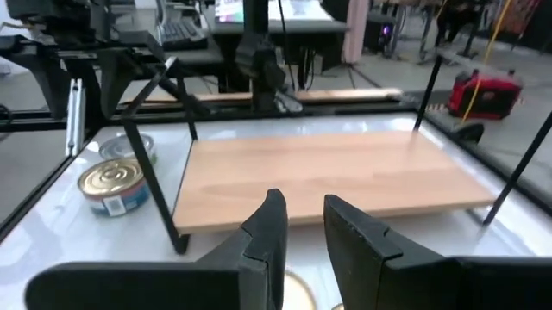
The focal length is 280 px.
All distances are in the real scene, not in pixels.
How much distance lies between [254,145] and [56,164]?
1.173 feet

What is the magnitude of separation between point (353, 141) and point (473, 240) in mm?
221

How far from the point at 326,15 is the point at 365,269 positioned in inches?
43.46

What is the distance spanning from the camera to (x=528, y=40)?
173.98 inches

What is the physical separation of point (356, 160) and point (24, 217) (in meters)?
0.477

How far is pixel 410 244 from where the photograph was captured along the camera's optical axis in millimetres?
64

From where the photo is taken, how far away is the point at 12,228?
360mm

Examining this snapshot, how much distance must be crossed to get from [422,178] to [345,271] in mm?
355

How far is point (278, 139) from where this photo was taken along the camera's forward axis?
0.487 metres

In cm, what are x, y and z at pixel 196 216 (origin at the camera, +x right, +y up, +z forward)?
(-9.9, -7.0, 32.3)

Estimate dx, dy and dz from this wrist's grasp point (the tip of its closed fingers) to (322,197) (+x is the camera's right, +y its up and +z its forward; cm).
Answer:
(4.2, -3.4, 24.5)

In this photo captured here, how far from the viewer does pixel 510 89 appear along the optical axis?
241.3 centimetres

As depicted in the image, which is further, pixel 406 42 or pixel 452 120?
pixel 406 42

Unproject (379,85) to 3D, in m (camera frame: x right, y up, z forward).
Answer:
(1.156, 0.827, 3.228)

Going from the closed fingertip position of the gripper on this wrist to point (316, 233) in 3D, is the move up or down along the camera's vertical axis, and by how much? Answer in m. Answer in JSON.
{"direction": "down", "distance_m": 0.081}

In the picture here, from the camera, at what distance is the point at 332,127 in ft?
1.995

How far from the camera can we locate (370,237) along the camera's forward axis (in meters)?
0.068

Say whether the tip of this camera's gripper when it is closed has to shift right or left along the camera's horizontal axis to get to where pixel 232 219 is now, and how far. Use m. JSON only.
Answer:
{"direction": "left", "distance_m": 0.067}

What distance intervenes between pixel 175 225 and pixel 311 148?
0.245 metres

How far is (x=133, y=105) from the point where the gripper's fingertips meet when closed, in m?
0.203

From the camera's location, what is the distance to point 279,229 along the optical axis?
77 mm

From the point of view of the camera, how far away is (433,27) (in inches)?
169.33

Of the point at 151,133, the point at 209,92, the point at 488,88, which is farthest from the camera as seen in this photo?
the point at 488,88

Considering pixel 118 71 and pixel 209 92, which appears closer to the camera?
pixel 118 71

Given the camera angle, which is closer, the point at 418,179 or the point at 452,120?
the point at 418,179

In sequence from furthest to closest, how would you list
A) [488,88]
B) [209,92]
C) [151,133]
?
[488,88], [209,92], [151,133]

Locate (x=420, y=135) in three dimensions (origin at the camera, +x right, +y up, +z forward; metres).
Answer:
(0.248, 0.037, 0.490)
